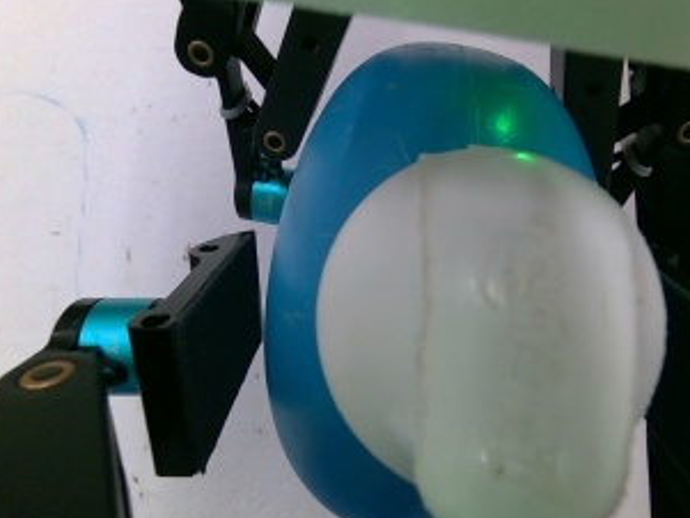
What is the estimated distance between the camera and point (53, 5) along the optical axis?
0.283 meters

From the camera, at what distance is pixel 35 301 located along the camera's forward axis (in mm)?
267

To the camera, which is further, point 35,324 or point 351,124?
point 35,324

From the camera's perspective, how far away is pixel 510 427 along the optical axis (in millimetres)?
50

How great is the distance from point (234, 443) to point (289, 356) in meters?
0.199

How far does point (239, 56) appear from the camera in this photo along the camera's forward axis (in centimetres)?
12.9

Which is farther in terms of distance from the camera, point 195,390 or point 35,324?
point 35,324

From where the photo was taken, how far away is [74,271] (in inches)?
10.55

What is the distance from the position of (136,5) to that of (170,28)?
0.024 metres

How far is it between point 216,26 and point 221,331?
7.6 centimetres

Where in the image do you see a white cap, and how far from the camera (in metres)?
(491,333), 0.051 metres

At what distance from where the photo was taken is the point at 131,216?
270 mm

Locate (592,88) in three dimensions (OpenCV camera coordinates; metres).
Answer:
(0.048, -0.033, 0.093)

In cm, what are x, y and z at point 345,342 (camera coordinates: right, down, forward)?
(0.0, 1.0, 6.1)

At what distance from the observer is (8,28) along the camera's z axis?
0.925 ft

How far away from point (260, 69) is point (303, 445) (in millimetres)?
96

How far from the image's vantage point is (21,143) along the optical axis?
0.903 feet

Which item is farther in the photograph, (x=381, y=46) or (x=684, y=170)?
(x=684, y=170)
